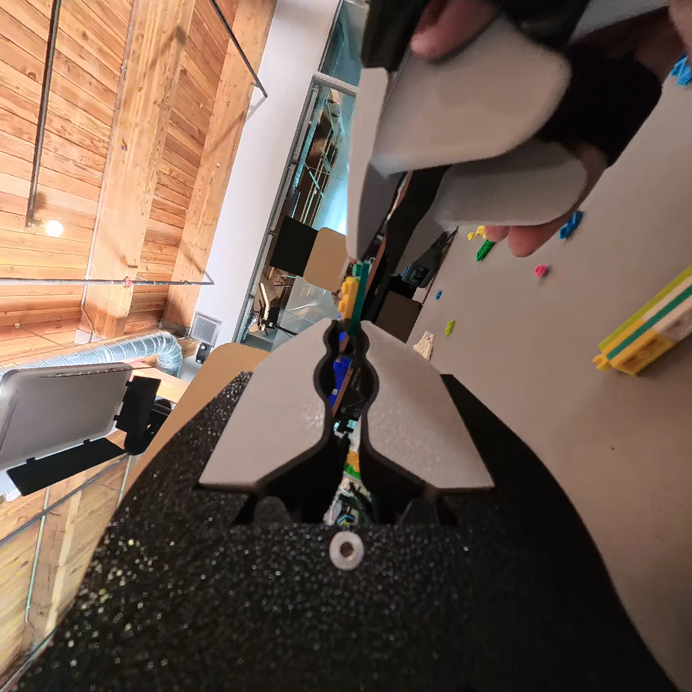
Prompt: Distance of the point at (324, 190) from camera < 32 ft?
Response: yes

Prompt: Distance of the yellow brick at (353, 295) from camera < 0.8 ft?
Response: yes

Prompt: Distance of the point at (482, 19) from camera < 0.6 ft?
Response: yes

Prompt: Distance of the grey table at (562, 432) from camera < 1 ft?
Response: yes

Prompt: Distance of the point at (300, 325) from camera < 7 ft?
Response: no

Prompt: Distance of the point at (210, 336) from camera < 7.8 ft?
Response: no

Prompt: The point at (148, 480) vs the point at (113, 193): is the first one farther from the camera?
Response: no

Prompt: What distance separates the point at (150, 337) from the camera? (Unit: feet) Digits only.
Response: 9.6

